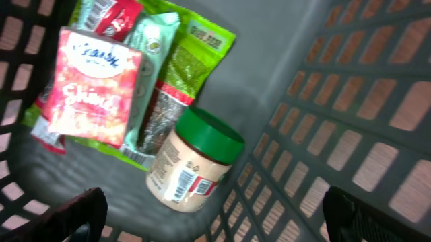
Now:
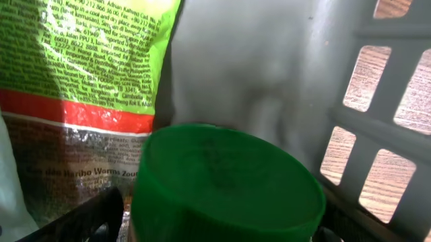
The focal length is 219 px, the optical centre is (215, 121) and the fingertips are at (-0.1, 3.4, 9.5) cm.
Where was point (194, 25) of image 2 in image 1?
[219, 74]
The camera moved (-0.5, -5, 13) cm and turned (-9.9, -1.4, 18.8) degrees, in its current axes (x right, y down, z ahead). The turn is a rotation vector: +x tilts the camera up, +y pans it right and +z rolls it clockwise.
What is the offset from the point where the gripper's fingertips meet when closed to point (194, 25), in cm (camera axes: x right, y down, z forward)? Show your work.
In image 1: (219, 74)
Lens distortion: small
With the camera's turn undone = (219, 74) rotated by (9.9, 1.4, -18.8) degrees = (202, 34)
Shift in y = 34 - 25 = 9 px, too small to triangulate
Estimated depth: about 9.4 cm
Right of the camera = (x - centre x) * depth / focal length = (194 - 215) * 9.4 / 219 = -0.9 cm
Down from the camera = (y - centre y) * depth / focal length = (25 - 121) * 9.4 / 219 = -4.1 cm
From the fingertips = (right, down, depth) - fingertips = (-0.9, -4.1, 9.4) - (-0.1, 3.4, 9.5) = (-0.8, -7.5, -0.1) cm
Would closing now pinch that exact spot? no
